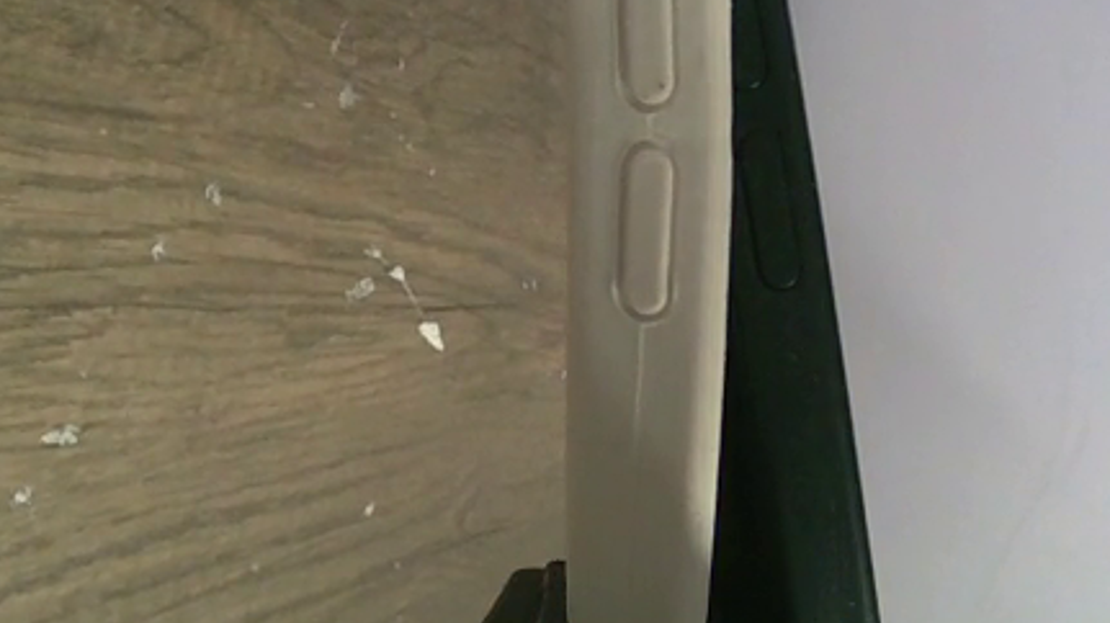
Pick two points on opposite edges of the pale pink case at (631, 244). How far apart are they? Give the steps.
Physical size ≈ 1.1 cm
Edge pixels: (571, 246), (728, 243)
Size in the image = √((728 − 571)² + (246 − 243)²) = 157 px
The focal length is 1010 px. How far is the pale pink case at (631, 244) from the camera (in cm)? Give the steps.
Depth = focal length × physical size ÷ size in the image = 1010 × 1.1 ÷ 157 = 7.1 cm
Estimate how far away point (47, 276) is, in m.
0.240
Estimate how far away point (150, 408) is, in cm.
27.4
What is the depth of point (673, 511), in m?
0.072
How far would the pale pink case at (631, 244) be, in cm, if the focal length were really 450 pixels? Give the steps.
Depth = focal length × physical size ÷ size in the image = 450 × 1.1 ÷ 157 = 3.2 cm
